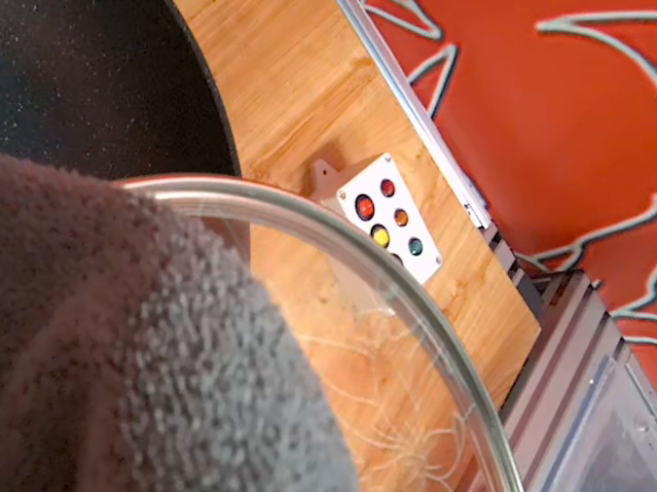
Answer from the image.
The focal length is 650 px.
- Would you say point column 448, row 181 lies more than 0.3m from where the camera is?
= yes
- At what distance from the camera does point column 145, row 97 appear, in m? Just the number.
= 0.315
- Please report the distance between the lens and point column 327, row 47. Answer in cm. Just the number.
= 49.7
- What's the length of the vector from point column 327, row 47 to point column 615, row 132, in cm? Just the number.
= 23.1
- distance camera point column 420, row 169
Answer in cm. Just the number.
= 54.4
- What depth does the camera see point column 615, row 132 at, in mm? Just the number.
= 587
